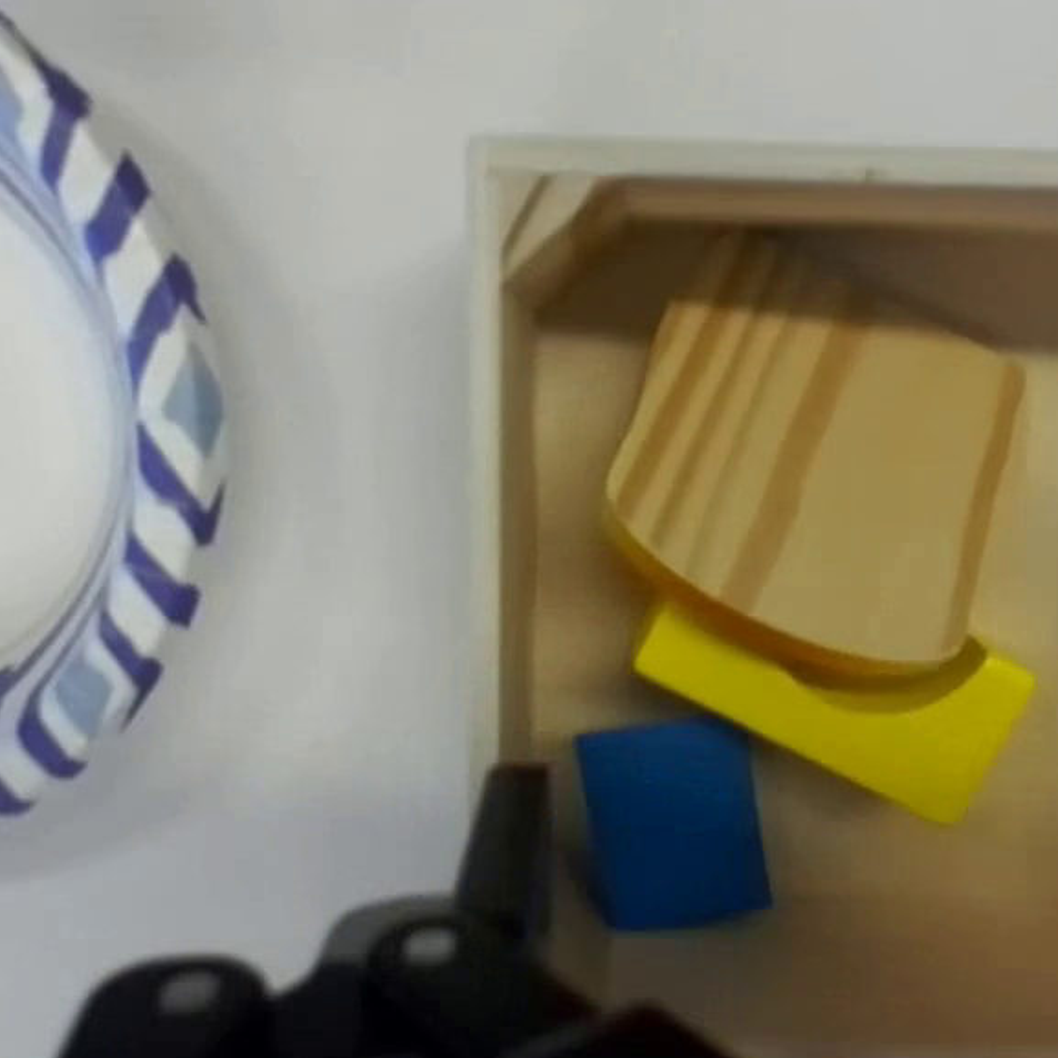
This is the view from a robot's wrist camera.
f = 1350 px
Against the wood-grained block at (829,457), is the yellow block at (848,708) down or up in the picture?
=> Down
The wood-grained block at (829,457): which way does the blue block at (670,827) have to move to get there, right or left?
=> Right
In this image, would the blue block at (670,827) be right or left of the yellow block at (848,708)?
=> Left
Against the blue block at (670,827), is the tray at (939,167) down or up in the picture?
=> Up
